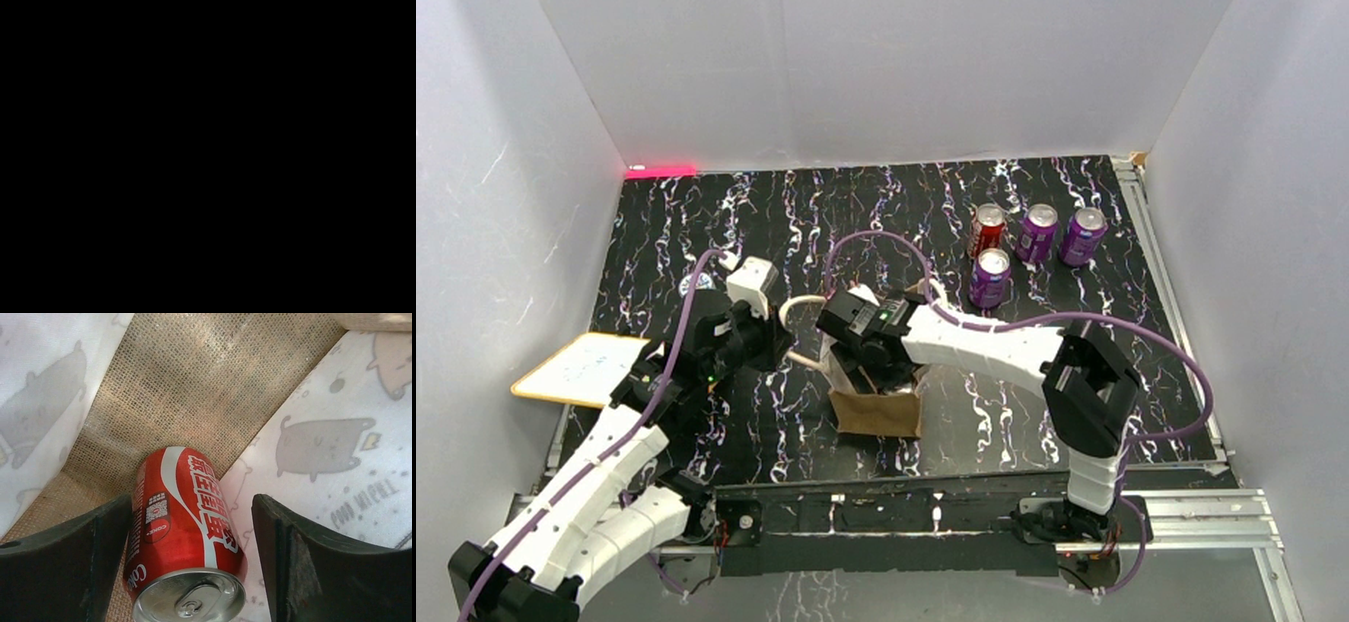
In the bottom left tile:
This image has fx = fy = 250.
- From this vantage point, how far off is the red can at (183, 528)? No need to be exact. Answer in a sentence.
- The distance from the camera to the red can at (183, 528) is 12 centimeters.
